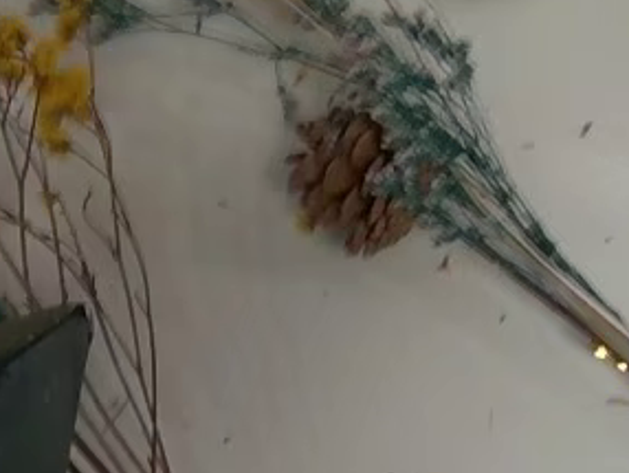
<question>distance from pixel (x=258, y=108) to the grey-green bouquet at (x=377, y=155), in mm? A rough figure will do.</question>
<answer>49</answer>
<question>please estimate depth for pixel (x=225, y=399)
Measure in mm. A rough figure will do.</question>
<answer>236</answer>
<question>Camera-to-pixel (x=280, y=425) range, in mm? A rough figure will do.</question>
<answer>235</answer>
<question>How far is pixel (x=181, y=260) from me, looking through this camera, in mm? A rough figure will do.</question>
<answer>248</answer>
